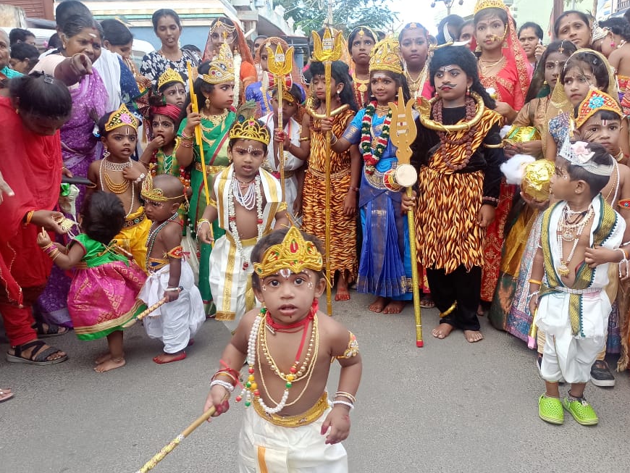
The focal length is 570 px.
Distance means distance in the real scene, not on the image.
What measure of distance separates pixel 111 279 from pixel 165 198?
0.60m

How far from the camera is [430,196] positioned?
13.0 feet

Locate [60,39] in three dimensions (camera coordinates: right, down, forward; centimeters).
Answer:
(-203, -158, 473)

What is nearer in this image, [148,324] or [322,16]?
[148,324]

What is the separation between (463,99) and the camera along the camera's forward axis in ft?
12.6

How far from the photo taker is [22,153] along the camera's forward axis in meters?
3.45

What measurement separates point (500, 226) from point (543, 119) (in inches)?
31.5

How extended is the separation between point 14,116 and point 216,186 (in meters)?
1.20

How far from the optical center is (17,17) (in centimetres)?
1420

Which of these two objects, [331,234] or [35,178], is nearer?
[35,178]

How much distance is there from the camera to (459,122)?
376 cm

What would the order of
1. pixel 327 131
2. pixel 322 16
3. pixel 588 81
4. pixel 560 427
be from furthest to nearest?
1. pixel 322 16
2. pixel 327 131
3. pixel 588 81
4. pixel 560 427

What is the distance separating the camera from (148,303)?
3669 millimetres

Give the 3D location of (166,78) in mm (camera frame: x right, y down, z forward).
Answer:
(-1192, -1275, 4717)

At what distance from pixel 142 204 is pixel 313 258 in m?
2.61

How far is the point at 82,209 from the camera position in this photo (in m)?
3.67

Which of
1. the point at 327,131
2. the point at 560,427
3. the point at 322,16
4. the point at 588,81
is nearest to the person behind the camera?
the point at 560,427

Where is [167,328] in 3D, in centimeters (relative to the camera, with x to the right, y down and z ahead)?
(-93, 58, 367)

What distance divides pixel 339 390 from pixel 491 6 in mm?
3653

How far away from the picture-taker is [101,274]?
11.8 feet

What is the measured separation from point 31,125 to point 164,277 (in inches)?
45.7

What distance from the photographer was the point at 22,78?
11.1 feet

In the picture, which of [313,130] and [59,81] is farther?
[313,130]
